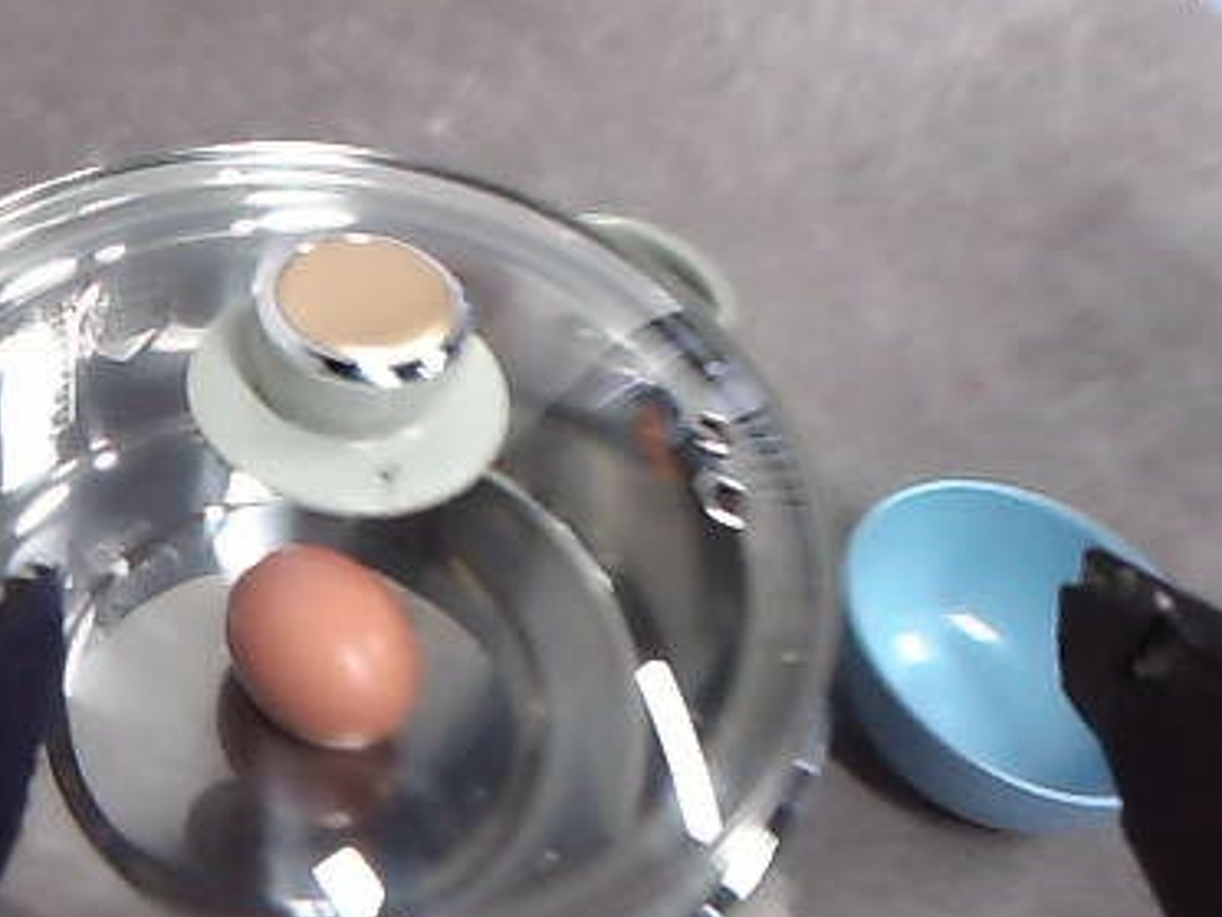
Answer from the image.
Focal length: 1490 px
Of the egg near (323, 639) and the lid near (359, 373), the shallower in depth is the lid.
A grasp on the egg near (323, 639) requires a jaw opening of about 0.059 m.
